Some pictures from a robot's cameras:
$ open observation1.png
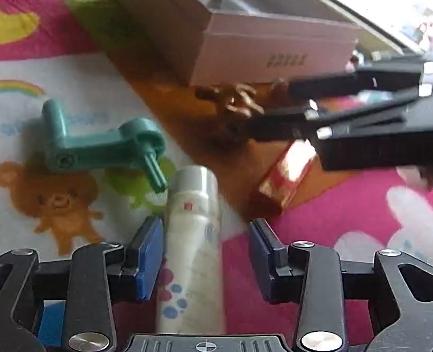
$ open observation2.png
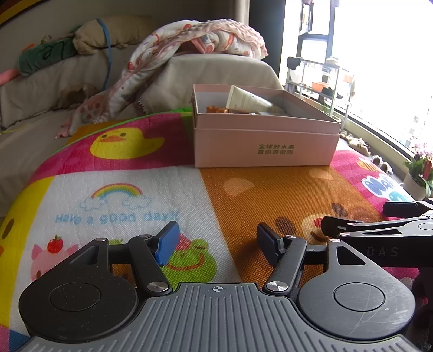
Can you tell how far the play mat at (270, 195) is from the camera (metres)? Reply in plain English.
Along the camera's viewing axis, the play mat at (270, 195) is 0.212m out.
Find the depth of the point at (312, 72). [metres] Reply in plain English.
From the viewpoint of this photo, the point at (312, 72) is 2.275m away.
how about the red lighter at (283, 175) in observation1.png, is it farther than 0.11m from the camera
yes
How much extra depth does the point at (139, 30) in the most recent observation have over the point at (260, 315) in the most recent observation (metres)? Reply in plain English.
The front-to-back separation from the point at (260, 315) in the most recent observation back to the point at (139, 30) in the most recent observation is 0.710m.
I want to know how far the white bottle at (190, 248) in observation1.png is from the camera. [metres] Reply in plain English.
Relative to the camera, the white bottle at (190, 248) in observation1.png sits at a depth of 0.133m.
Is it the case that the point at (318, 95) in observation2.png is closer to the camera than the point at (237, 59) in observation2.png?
no
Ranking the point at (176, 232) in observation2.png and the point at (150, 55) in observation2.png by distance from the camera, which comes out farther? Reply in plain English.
Ranking the point at (176, 232) in observation2.png and the point at (150, 55) in observation2.png by depth, the farther comes out as the point at (150, 55) in observation2.png.
